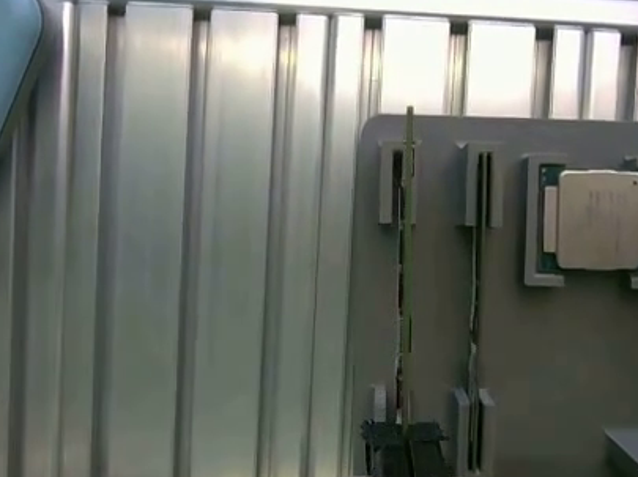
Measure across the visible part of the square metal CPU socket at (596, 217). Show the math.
True size ≈ 4.3 cm
Edge pixels: (596, 170), (596, 269)
Apparent size = 269 − 170 = 99 px
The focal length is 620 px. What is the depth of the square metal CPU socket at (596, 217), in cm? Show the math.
Distance = focal length × true size ÷ apparent size = 620 × 4.3 ÷ 99 = 26.9 cm
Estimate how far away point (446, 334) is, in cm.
28.4
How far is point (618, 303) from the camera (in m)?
0.28
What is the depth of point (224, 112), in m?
0.29
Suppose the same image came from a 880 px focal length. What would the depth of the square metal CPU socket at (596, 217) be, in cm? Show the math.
Distance = focal length × true size ÷ apparent size = 880 × 4.3 ÷ 99 = 38.2 cm
